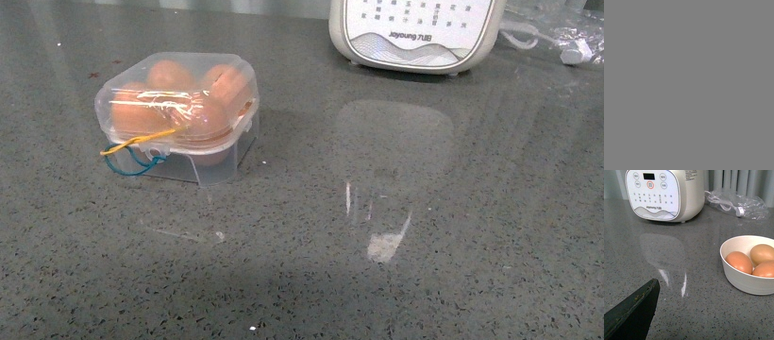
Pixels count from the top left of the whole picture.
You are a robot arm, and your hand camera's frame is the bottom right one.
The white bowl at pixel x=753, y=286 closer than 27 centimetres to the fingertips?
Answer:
Yes
